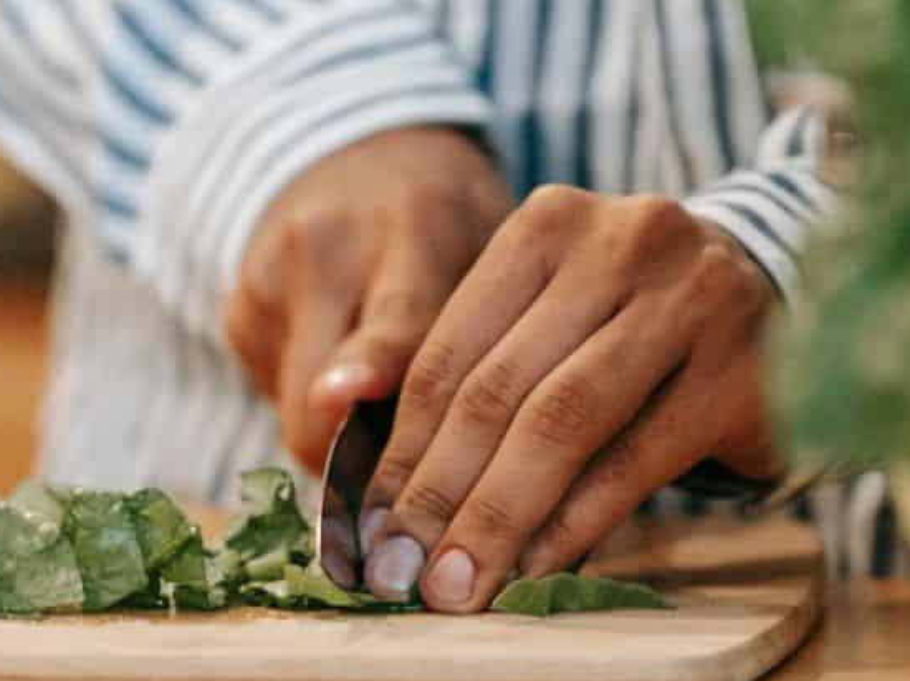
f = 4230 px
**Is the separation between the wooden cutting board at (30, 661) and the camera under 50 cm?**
No.

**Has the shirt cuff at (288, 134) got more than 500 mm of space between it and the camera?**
Yes.

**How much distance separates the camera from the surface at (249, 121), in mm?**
1248 mm.

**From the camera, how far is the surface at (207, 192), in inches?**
49.3 in.

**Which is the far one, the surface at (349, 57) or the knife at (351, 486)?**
The surface at (349, 57).

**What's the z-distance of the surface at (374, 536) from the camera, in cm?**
102.6 cm.

